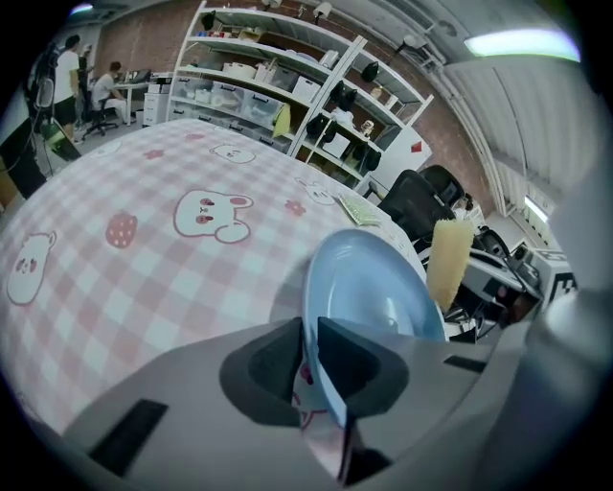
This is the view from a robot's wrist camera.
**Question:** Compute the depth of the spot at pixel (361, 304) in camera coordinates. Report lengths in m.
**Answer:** 0.158 m

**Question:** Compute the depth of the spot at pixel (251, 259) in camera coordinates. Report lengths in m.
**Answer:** 0.131 m

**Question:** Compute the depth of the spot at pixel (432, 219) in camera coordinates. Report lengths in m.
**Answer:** 0.752 m

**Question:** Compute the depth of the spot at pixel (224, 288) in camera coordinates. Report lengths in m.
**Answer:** 0.104 m

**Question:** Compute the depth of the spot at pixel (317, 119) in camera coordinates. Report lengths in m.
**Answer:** 1.258 m

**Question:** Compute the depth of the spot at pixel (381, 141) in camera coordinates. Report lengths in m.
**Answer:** 1.604 m

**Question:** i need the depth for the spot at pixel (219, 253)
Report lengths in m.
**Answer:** 0.118 m

